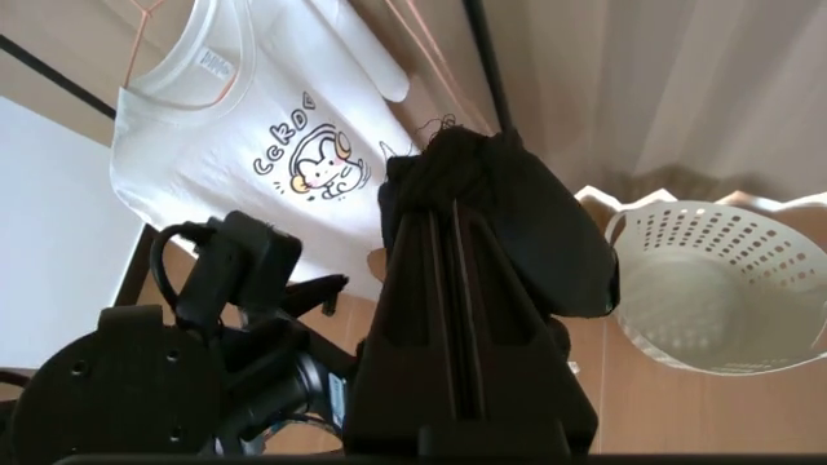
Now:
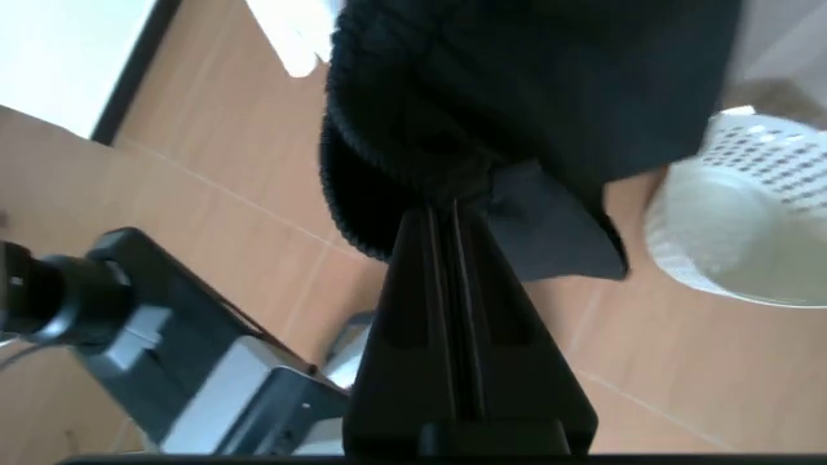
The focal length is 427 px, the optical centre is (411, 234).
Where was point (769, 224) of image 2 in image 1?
[730, 286]
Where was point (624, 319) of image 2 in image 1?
[639, 422]
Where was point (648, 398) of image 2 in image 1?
out of view
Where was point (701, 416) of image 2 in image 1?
out of view
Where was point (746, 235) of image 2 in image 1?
[716, 302]
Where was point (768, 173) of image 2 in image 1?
[704, 242]
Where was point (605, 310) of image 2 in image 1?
[616, 417]
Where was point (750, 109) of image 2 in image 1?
[664, 191]
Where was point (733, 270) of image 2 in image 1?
[720, 341]
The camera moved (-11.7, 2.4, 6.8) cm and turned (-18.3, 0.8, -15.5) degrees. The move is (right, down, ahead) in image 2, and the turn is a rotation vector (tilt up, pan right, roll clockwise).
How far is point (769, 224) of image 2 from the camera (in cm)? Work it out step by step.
In image 1: (730, 286)
Lens distortion: small
Without the rotation = (730, 286) rotated by (18.3, -0.8, 15.5) degrees = (708, 231)
Disparity in x = 708 - 769 = -61 px
Pixels from centre = 708 - 411 = 297 px
Depth = (focal length · move right - pixels from centre · move ahead) / disparity = (427 · (-11.7) - 297 · 6.8) / (-61) = (-4995.9 - 2019.6) / (-61) = -7015.5 / (-61) = 115.0 cm
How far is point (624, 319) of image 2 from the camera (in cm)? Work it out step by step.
In image 1: (639, 422)
Lens distortion: small
Without the rotation = (639, 422) rotated by (18.3, -0.8, 15.5) degrees = (574, 322)
Disparity in x = 574 - 624 = -50 px
Pixels from centre = 574 - 411 = 163 px
Depth = (focal length · move right - pixels from centre · move ahead) / disparity = (427 · (-11.7) - 163 · 6.8) / (-50) = (-4995.9 - 1108.4) / (-50) = -6104.3 / (-50) = 122.1 cm
